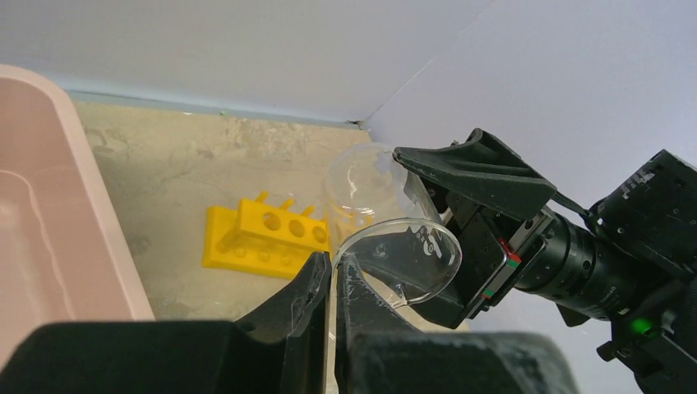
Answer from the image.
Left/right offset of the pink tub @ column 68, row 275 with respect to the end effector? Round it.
left by 8 in
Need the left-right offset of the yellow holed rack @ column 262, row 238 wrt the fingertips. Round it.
left by 3 in
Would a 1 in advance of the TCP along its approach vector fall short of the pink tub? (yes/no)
yes
